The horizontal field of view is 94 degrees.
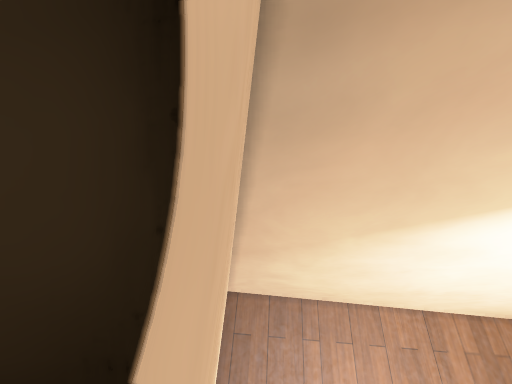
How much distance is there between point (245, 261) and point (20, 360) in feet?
4.18

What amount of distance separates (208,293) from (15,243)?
1.99 inches

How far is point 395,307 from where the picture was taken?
2143 mm

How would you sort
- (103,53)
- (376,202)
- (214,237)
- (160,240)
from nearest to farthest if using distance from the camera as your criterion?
(214,237), (103,53), (160,240), (376,202)

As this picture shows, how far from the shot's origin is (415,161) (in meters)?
0.55

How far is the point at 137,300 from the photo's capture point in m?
0.15

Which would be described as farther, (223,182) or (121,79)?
(121,79)

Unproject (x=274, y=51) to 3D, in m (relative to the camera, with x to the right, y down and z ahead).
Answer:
(0.029, -0.217, 0.370)

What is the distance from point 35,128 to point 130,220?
7.0 centimetres

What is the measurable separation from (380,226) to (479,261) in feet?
2.02

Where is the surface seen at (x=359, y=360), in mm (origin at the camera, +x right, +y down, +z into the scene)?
(823, 1339, 1899)

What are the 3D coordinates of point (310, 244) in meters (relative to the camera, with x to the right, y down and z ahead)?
(0.234, 0.225, 1.026)

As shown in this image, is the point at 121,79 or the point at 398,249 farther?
the point at 398,249

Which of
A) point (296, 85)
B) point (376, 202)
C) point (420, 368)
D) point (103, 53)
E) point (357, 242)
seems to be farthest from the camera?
point (420, 368)

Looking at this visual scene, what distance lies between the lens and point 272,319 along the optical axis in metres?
1.98

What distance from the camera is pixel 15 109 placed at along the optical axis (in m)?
0.06

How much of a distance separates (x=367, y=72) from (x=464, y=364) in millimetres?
2743

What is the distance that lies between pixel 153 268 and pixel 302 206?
0.63m

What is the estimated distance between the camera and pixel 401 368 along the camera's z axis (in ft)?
6.25

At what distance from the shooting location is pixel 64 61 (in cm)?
6.9

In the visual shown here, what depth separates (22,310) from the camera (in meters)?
0.07

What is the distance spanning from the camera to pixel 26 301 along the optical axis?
0.07m

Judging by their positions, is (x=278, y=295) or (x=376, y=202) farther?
(x=278, y=295)
